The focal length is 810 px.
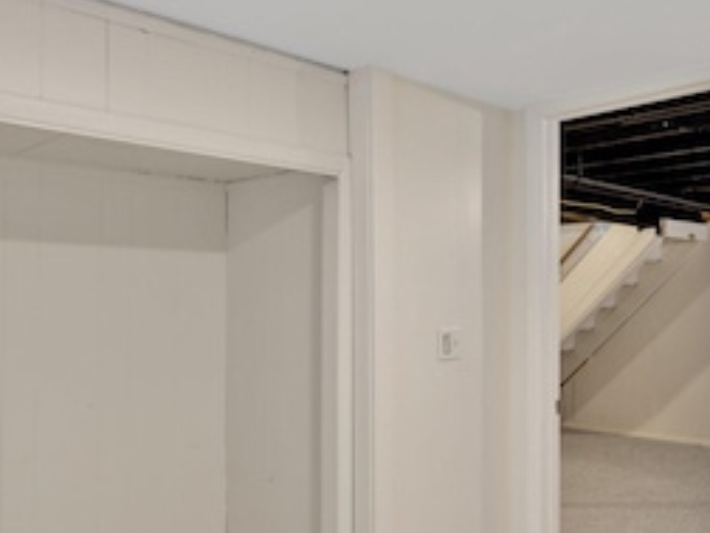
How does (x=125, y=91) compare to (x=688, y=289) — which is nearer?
(x=125, y=91)

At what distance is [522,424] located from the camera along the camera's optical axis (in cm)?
307

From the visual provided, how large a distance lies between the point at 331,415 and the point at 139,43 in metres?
1.24

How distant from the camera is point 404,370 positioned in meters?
2.64

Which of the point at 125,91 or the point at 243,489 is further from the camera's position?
the point at 243,489

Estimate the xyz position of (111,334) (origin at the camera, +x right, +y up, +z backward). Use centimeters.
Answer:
(-83, -23, -272)

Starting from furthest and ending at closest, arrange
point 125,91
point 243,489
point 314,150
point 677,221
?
point 677,221 → point 243,489 → point 314,150 → point 125,91

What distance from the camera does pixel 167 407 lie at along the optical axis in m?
2.87

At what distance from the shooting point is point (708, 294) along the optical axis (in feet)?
21.9

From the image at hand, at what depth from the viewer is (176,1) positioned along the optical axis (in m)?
2.06

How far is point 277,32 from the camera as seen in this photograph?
2277mm

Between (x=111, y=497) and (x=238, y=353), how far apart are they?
26.5 inches

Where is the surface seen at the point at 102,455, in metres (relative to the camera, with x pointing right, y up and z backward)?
(-0.85, -0.64, -2.68)

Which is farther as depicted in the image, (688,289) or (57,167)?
(688,289)

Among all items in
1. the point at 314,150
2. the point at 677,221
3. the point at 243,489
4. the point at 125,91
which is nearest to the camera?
the point at 125,91

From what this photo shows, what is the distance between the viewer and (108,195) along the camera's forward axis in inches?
107

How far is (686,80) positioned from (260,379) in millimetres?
1742

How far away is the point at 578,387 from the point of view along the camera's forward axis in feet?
24.8

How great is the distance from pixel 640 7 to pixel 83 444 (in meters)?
2.10

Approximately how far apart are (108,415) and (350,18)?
4.95 feet

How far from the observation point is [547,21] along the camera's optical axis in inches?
86.1

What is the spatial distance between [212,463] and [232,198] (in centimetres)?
100

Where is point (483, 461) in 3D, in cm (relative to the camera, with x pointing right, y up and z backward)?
(47, -72, -295)
